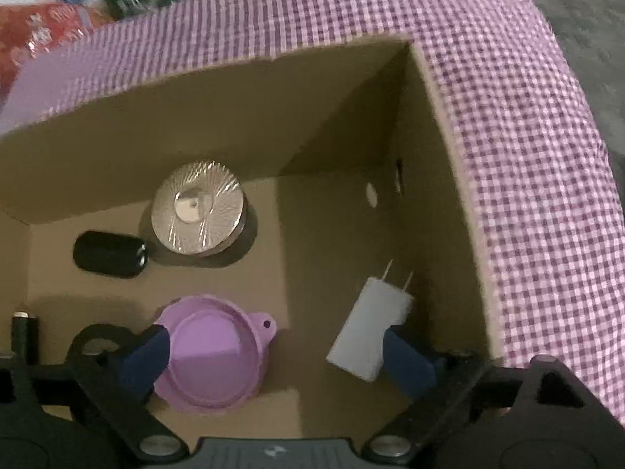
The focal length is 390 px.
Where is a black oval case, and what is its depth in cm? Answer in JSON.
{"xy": [110, 254], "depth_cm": 24.4}
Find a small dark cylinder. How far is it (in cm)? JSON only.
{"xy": [24, 333], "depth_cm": 23.6}
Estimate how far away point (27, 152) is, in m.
0.198
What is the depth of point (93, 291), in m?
0.251
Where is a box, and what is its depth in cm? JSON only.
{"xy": [323, 103], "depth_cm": 18.2}
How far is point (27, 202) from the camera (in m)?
0.251
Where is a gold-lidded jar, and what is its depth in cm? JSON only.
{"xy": [197, 215], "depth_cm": 20.3}
